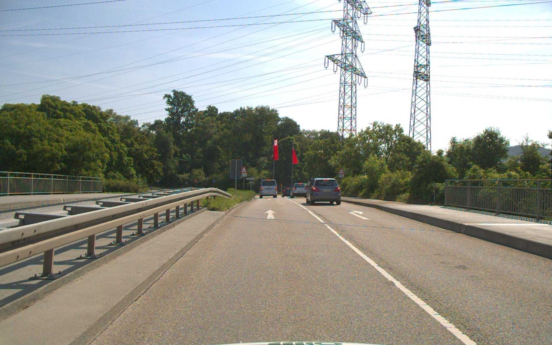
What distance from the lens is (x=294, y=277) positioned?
278 inches

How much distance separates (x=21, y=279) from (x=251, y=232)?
25.0 ft

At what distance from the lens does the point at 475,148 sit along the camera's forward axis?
2452 cm

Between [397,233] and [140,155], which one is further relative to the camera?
[140,155]

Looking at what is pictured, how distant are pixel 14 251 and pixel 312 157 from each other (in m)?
67.1

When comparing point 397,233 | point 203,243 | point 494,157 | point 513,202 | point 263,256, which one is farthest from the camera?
point 494,157

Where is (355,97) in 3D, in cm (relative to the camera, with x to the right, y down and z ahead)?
(1219, -1112, 7543)

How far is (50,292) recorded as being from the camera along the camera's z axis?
5.09 metres

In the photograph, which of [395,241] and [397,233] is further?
[397,233]

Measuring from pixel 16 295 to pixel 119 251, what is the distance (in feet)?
9.66

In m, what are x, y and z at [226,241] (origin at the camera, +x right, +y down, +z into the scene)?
(-1.26, 1.59, 10.81)

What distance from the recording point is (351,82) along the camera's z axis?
73.6 meters

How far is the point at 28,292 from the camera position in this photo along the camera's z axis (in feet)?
15.9

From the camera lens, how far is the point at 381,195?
3457 centimetres

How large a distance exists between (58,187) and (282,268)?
26916mm

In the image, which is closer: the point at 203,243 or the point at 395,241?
the point at 203,243

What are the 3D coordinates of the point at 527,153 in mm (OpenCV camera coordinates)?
(12379, -781, 23284)

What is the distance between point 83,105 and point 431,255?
53.0m

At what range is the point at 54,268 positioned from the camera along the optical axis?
20.0ft

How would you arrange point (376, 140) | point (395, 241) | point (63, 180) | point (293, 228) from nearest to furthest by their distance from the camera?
point (395, 241) < point (293, 228) < point (63, 180) < point (376, 140)

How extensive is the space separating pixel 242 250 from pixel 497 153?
19.0m

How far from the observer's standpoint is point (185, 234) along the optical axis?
10953mm

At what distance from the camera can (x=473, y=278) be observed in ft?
23.4
